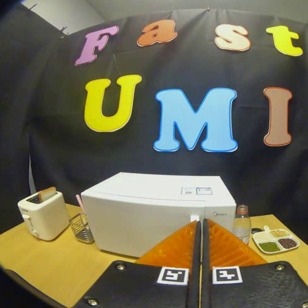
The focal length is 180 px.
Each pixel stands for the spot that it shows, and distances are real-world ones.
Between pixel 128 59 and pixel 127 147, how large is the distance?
0.51 m

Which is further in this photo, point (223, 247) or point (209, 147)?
point (209, 147)

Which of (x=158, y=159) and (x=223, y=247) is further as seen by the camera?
(x=158, y=159)

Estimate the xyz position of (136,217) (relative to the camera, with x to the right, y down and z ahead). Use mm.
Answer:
(-49, 170, 397)

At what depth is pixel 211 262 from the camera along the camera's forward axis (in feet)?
0.25

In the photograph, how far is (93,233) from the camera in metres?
0.45

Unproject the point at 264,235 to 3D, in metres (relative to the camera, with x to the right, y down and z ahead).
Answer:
(0.365, 0.345, 0.473)

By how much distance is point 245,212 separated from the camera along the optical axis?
1.200 ft

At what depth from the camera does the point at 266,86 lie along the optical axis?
0.59m

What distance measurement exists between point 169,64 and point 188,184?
60.7 centimetres

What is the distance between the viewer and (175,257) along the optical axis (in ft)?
0.28

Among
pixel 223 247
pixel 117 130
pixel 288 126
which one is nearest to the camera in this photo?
pixel 223 247

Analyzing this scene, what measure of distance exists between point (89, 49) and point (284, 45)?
3.648 ft

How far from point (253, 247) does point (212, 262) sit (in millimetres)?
531

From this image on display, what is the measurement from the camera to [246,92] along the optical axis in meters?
0.62

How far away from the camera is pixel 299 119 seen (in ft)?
1.82

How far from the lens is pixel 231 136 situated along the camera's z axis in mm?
646
